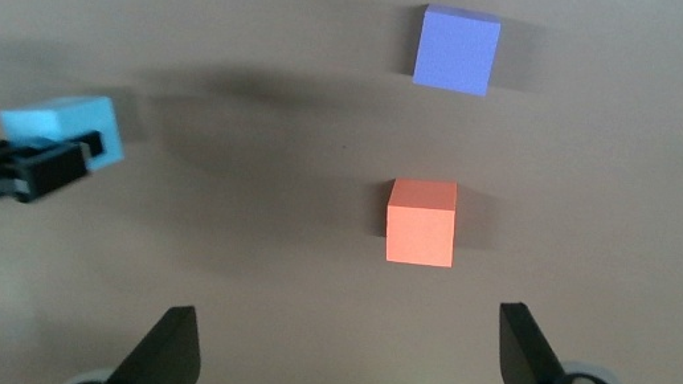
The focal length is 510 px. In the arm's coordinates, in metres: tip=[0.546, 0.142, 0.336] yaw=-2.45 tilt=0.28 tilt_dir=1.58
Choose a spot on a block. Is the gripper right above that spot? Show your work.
Block: pixel (60, 125)
Going straight down, the gripper lands at: (427, 87)
Offset right in the picture ~ -0.305 m
Offset up in the picture ~ -0.027 m
Picture right, in the arm's axes = (cos(yaw), sin(yaw)) = (cos(-2.45), sin(-2.45)) = (-0.770, -0.638)
Picture up, in the arm's axes = (-sin(yaw), cos(yaw)) = (0.638, -0.770)
Move = offset right * picture right + offset up * picture up = -0.305 * (-0.770, -0.638) + (-0.027) * (0.638, -0.770) = (0.218, 0.215) m
Goal = tip + move = (0.546, 0.142) + (0.218, 0.215) = (0.764, 0.357) m
Length of the move = sqrt(0.218**2 + 0.215**2) = 0.306 m
Lined up (within 0.02 m)? 0.306 >= 0.02, so no
